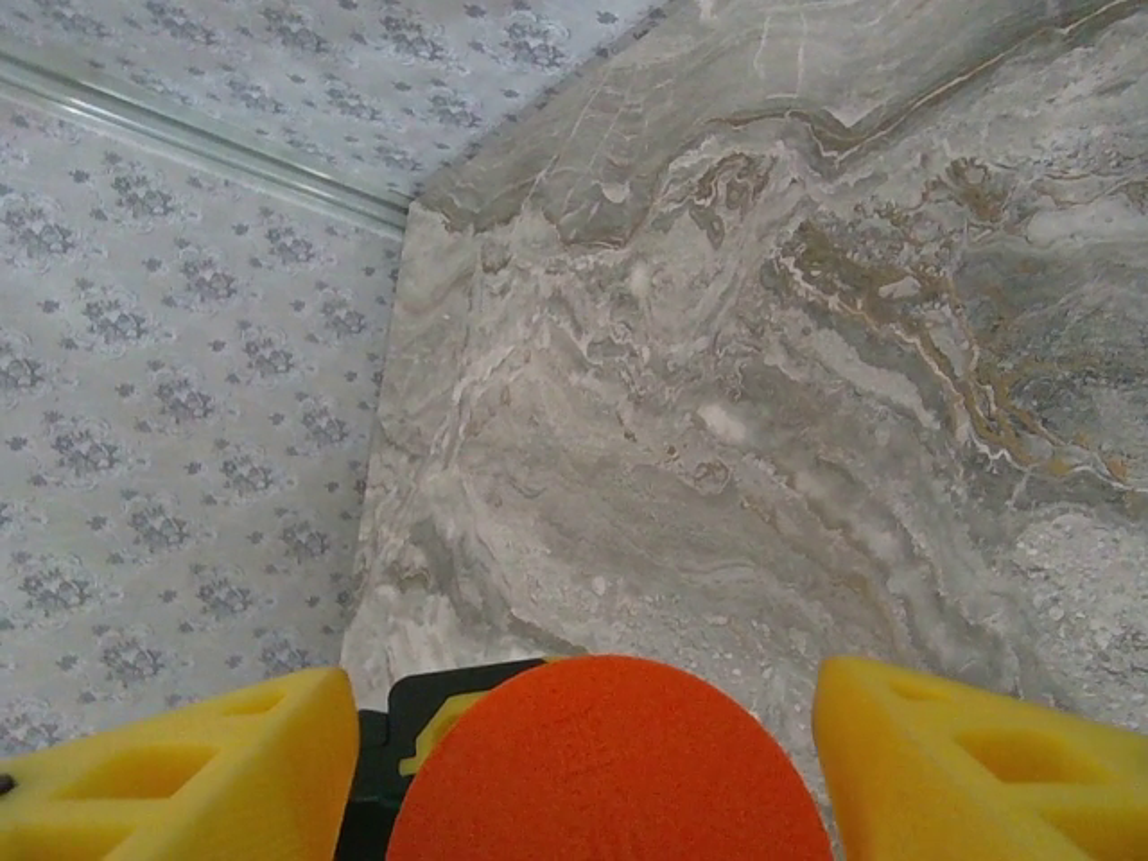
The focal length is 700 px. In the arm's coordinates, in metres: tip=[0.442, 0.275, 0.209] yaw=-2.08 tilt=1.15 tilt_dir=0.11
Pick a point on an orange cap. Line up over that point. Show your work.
Orange cap: at (528, 797)
Going straight down, the gripper lands at: (1100, 699)
Gap right in the image ≈ 0.009 m (measured in the arm's xy plane; from this camera angle, the point appears left of the landing spot)
Gap up in the image ≈ -0.010 m
Image right, in the arm's axes = (cos(yaw), sin(yaw)) = (cos(-2.08), sin(-2.08)) = (-0.487, -0.873)
Image up, in the arm's axes = (-sin(yaw), cos(yaw)) = (0.873, -0.487)
Move = gap right × image right + gap up × image up = 0.009 × (-0.487, -0.873) + (-0.010) × (0.873, -0.487) = (-0.013, -0.003) m
New position = tip + move = (0.442, 0.275) + (-0.013, -0.003) = (0.429, 0.272) m
Length of the move = √((-0.013)² + (-0.003)²) = 0.013 m
Lined up to begin with (within 0.02 m)? 0.013 < 0.02, so yes
